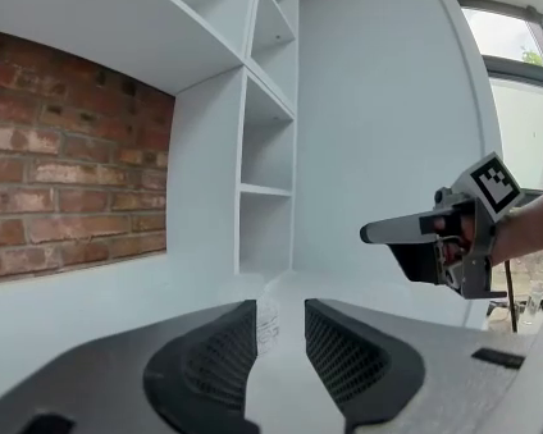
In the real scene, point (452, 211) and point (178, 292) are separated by 54.0 centimeters, point to point.
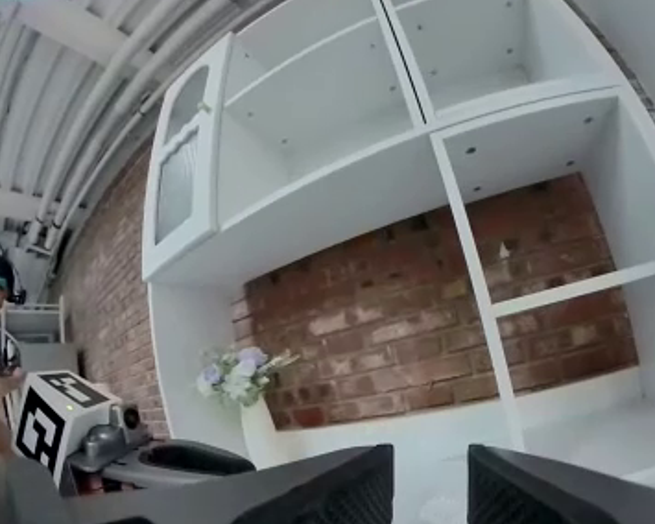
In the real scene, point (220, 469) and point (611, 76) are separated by 65.1 centimeters, point to point.
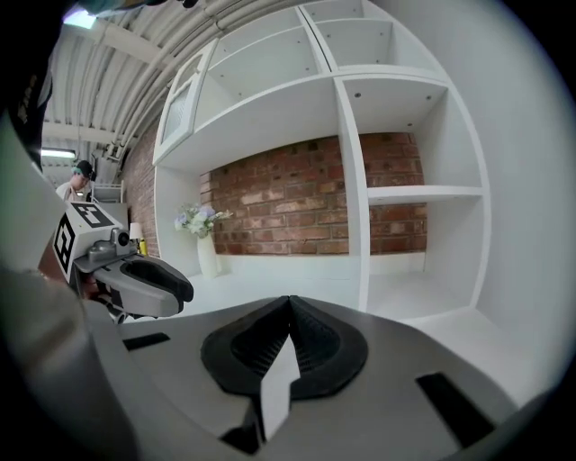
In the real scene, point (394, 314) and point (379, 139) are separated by 58.7 centimeters, point to point.
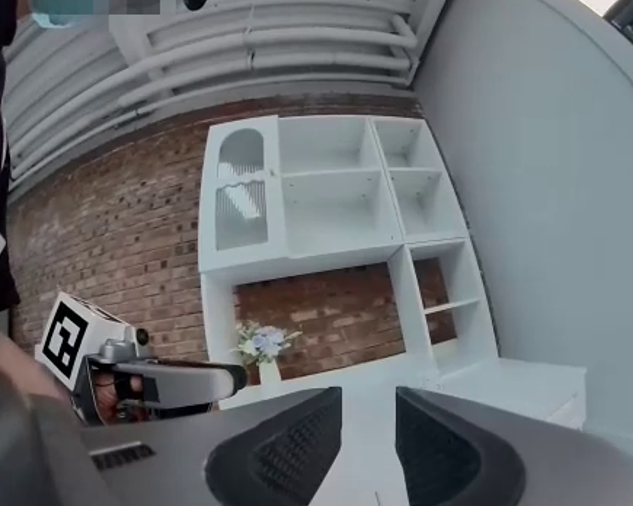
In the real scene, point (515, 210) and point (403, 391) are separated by 109.7 centimeters, point to point.
